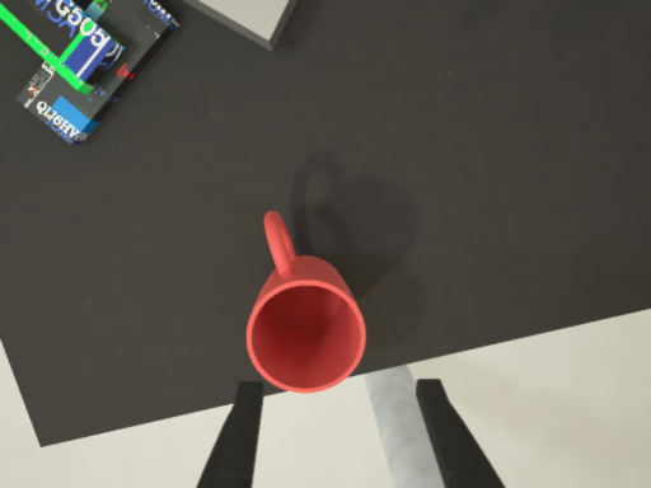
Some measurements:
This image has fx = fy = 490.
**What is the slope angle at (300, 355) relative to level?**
87 deg.

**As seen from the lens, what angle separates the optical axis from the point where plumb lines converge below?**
11 deg.

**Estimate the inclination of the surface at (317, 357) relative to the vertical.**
3 deg.

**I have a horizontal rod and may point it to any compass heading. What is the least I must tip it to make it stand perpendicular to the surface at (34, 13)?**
77 deg.

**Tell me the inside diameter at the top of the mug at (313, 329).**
0.07 m.

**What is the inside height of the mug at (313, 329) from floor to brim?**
0.09 m.

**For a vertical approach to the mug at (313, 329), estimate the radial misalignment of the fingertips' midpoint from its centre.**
0.04 m.

